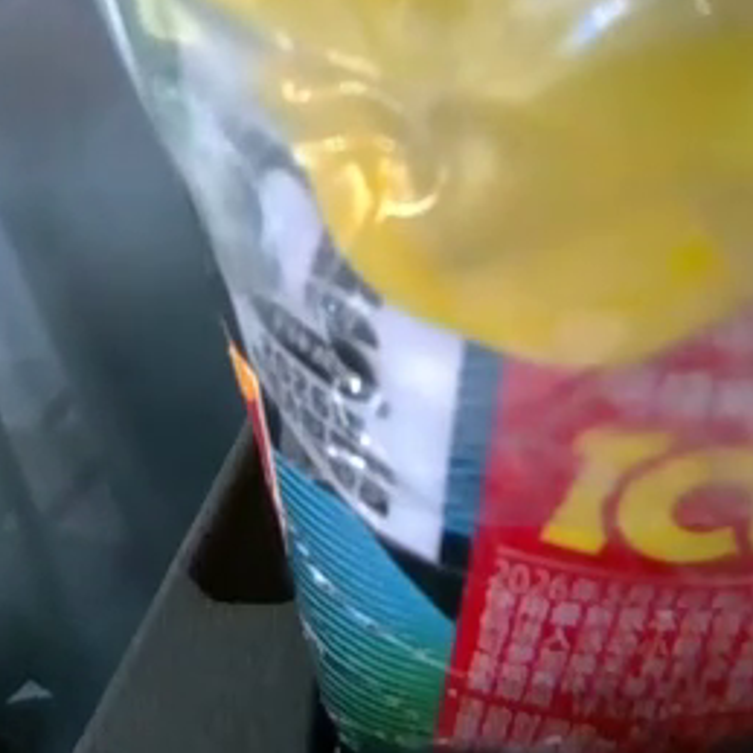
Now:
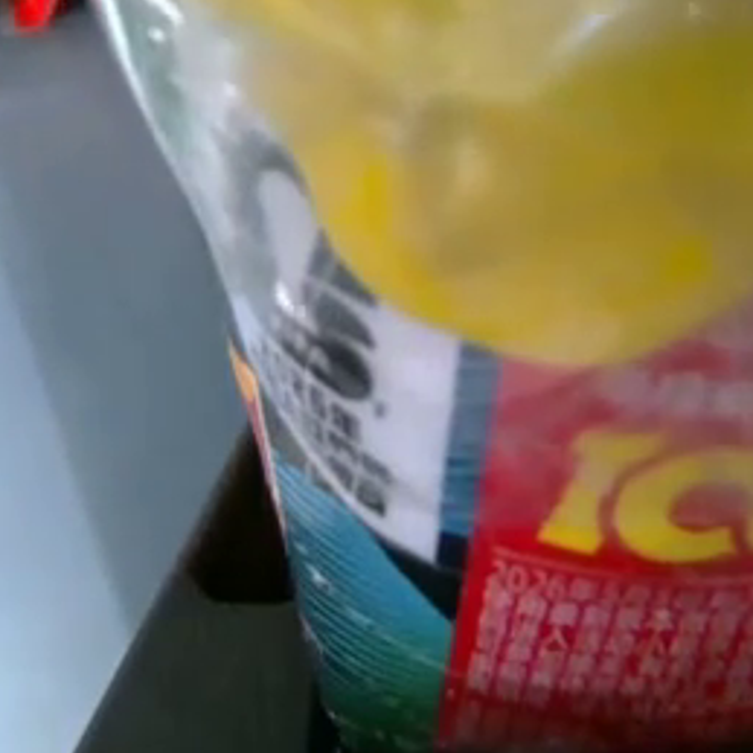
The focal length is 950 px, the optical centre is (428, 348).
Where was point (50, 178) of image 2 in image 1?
[17, 85]
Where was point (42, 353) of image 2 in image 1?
[18, 245]
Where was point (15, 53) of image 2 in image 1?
out of view
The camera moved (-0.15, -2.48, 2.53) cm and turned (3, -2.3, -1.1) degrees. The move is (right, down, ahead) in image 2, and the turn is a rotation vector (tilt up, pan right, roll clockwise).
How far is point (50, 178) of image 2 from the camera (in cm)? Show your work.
In image 1: (17, 85)
Lens distortion: small
Without the rotation = (17, 85) rotated by (-3, 2.3, 1.1) degrees = (71, 134)
Shift in y = 134 - 178 = -44 px
Pixels from centre = 134 - 348 = -214 px
Depth = (focal length × move down - pixels from centre × move ahead) / shift = (950 × (-2.48) - (-214) × 2.53) / (-44) = (-2356 - (-541.42)) / (-44) = -1814.58 / (-44) = 41.2 cm
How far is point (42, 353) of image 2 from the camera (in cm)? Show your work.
In image 1: (18, 245)
Lens distortion: small
Without the rotation = (18, 245) rotated by (-3, 2.3, 1.1) degrees = (66, 289)
Shift in y = 289 - 353 = -64 px
Pixels from centre = 289 - 348 = -59 px
Depth = (focal length × move down - pixels from centre × move ahead) / shift = (950 × (-2.48) - (-59) × 2.53) / (-64) = (-2356 - (-149.27)) / (-64) = -2206.73 / (-64) = 34.5 cm
